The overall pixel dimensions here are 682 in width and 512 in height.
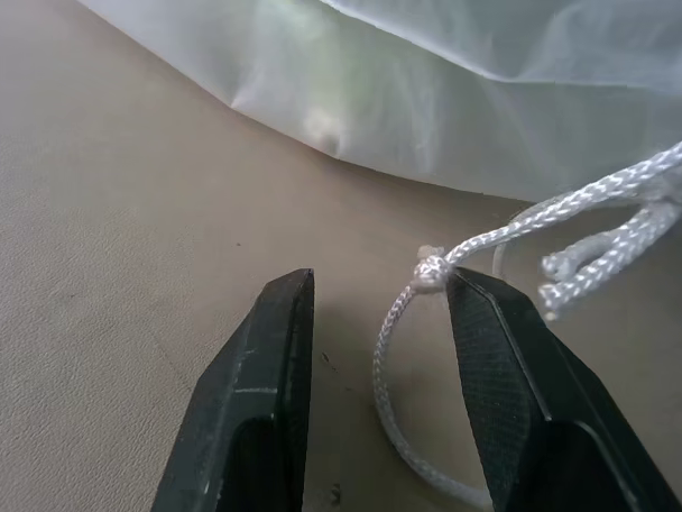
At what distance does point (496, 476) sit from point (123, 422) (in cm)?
6.9

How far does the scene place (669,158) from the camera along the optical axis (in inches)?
3.25

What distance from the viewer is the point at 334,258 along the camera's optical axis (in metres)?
0.13

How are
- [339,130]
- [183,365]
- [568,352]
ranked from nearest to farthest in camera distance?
[568,352] < [183,365] < [339,130]

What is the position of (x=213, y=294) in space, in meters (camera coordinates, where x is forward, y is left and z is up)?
(0.108, 0.031, -0.009)

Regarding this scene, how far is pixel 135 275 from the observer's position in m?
0.10

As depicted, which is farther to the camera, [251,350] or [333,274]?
[333,274]

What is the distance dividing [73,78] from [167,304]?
0.290 feet

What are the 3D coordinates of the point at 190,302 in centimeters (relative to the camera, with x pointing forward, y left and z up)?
(10.6, 3.6, -1.1)

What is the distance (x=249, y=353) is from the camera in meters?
0.07

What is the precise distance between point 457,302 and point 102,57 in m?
0.14

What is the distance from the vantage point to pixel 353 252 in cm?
13.1

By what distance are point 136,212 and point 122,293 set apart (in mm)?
25

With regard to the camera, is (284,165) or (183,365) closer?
(183,365)

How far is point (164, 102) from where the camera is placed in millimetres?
143

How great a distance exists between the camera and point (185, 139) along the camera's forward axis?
0.450ft

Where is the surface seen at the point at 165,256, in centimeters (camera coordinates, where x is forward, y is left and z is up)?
(11.1, 4.4, 0.0)

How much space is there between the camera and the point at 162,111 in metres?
0.14

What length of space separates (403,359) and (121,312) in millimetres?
67

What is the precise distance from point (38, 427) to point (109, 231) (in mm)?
48

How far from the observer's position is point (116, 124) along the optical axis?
133 millimetres

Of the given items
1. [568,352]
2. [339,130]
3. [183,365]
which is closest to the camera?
[568,352]

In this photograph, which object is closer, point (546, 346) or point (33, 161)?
point (546, 346)
